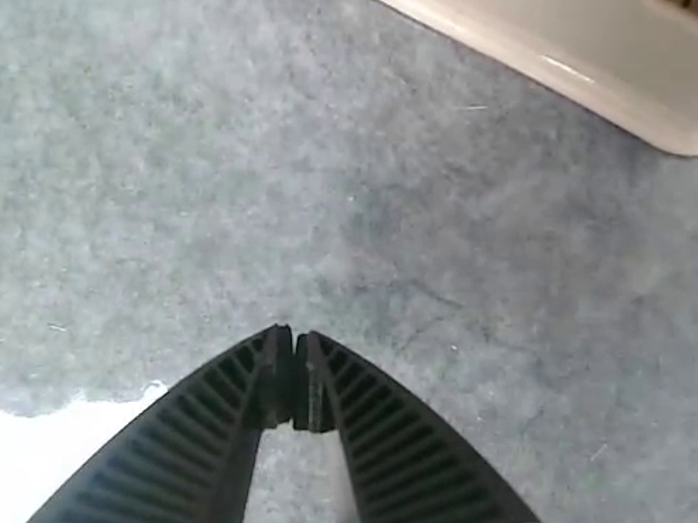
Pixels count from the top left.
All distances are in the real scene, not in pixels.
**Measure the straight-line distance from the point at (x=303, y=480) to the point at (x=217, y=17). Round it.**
12 cm

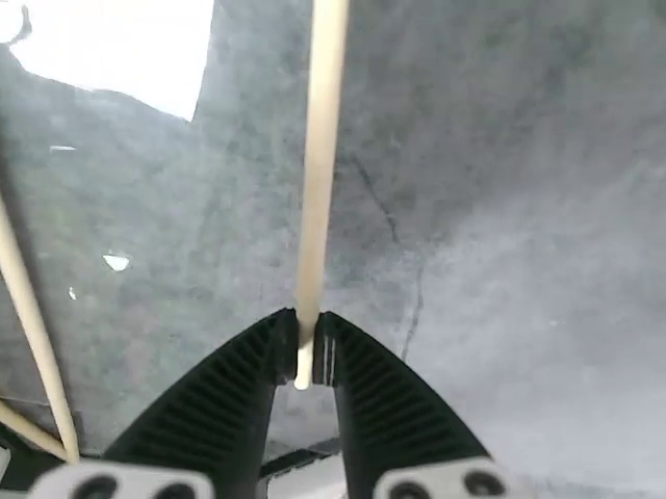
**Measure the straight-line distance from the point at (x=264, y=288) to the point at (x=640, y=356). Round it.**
14 cm

